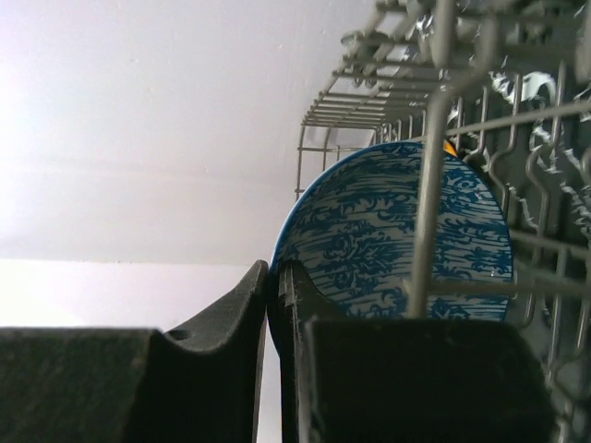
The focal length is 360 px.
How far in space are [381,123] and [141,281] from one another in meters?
0.746

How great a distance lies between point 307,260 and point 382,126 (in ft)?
1.001

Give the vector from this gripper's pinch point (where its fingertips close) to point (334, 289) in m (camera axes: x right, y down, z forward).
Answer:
(0.026, 0.013, 0.020)

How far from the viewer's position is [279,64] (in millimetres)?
395

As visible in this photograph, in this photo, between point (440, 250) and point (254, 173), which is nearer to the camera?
point (440, 250)

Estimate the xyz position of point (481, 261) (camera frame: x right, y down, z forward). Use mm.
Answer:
(92, 18, 180)

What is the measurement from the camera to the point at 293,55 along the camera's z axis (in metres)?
0.385

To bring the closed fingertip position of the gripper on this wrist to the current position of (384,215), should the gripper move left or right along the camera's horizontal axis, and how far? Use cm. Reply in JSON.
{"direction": "right", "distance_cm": 5.1}

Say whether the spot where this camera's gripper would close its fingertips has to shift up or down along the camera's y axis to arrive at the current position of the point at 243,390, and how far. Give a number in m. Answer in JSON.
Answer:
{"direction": "down", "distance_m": 0.022}

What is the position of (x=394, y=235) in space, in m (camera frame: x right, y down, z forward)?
(0.048, 0.005, 0.178)

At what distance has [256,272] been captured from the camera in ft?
0.432

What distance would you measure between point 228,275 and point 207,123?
20.99 inches

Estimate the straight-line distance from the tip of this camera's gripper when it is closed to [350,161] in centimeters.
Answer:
5.6

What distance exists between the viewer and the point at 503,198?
0.652ft

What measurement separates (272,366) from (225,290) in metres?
0.221

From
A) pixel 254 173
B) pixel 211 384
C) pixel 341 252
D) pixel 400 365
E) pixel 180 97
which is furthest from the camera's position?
pixel 254 173

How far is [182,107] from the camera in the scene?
1.509ft

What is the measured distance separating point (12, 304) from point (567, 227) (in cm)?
109.3

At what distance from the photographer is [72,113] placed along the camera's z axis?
0.476 m

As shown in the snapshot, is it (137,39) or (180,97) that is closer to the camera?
(137,39)

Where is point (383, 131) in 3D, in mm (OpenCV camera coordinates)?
(102, -109, 422)

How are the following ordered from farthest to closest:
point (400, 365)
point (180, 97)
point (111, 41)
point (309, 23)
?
point (180, 97)
point (111, 41)
point (309, 23)
point (400, 365)

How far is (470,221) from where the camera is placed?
0.589ft

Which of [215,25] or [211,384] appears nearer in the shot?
[211,384]

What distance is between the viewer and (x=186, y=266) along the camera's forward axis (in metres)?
0.943

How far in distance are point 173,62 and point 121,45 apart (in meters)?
0.054

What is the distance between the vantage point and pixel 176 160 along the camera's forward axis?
562 mm
